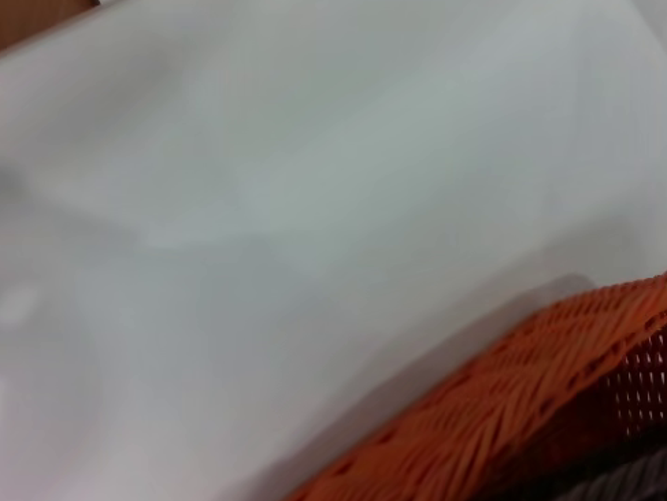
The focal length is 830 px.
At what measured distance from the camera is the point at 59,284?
24.3 centimetres

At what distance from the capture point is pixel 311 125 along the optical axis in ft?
0.959

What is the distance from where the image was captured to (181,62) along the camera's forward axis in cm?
25.8

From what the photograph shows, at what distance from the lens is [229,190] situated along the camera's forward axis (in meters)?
0.274

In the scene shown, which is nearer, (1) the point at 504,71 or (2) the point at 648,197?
(1) the point at 504,71

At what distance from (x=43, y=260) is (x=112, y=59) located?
0.201 ft

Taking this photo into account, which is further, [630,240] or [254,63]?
[630,240]

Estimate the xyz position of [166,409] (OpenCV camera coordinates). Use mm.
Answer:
(-53, 51, 271)

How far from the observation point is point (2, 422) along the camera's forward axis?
0.238 m

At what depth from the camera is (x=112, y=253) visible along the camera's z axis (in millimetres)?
252

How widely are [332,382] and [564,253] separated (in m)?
0.149

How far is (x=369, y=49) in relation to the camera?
0.305m

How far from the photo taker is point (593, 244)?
0.414 metres

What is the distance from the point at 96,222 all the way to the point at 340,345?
0.108 metres

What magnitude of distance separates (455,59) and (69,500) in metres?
0.214

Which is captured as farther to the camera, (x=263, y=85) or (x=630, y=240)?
(x=630, y=240)

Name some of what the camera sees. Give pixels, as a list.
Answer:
- orange basket (578, 374)

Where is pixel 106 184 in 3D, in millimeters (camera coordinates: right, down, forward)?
(-67, -20, 248)
